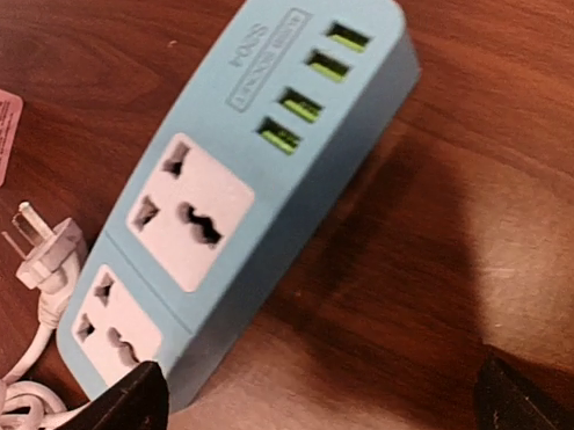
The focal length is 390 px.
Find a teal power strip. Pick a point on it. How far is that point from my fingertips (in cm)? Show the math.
Where the fingertips would meet: pixel (321, 388), depth ≈ 9.2 cm
Teal power strip: pixel (300, 85), depth ≈ 9.7 cm
Forward = object depth − fingertip depth = 9.7 − 9.2 = 0.5 cm
Right of the fingertips ≈ -0.5 cm
Down from the fingertips ≈ -7.8 cm
Straight-line distance = √(forward² + right² + down²) = √(0.5² + (-0.5)² + (-7.8)²) = 7.8 cm
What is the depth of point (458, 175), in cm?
11.0
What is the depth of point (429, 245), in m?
0.109
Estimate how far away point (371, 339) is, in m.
0.110
